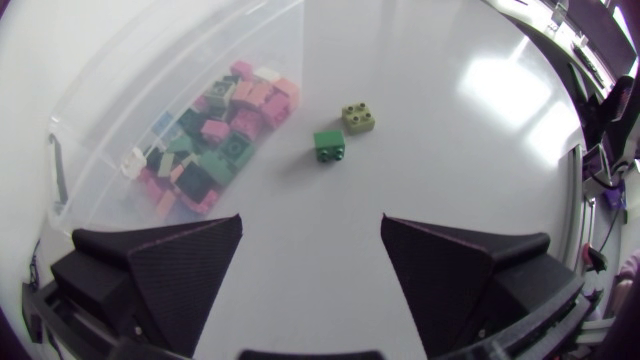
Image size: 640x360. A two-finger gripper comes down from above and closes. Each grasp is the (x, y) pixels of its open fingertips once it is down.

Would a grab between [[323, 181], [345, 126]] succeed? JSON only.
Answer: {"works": true}

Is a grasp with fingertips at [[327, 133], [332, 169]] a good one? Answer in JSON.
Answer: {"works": false, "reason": "blocked"}

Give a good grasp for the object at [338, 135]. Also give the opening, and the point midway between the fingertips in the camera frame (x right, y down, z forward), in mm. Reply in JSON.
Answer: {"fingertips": [[321, 179], [342, 126]], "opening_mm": 72, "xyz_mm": [26, -13, 258]}

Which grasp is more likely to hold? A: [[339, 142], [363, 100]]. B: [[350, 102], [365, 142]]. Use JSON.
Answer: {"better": "B", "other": "blocked"}

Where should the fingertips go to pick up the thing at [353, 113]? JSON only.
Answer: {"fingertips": [[348, 101], [366, 143]]}

